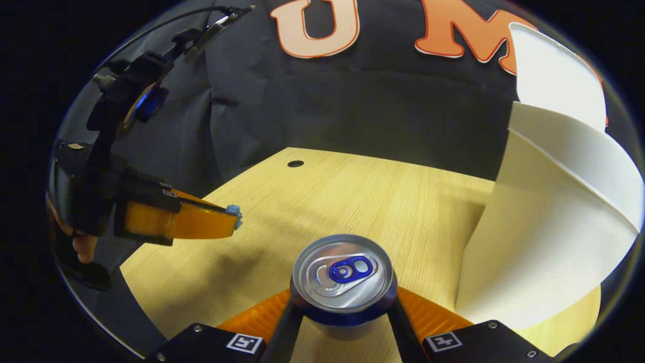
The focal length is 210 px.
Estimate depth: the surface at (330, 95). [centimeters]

57.3 cm

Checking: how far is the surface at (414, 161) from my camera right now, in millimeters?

589 mm

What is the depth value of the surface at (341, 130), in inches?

25.6 in

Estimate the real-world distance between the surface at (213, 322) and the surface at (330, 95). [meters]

0.681 m

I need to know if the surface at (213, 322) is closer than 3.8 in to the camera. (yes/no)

no

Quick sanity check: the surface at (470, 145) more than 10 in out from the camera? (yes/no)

yes

